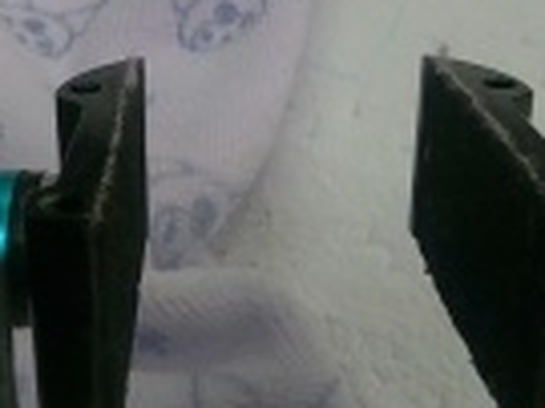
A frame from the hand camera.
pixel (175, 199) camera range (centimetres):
16
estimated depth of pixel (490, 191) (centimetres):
9
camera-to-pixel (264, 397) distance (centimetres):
15
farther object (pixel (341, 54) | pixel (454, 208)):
pixel (341, 54)
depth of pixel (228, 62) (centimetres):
17
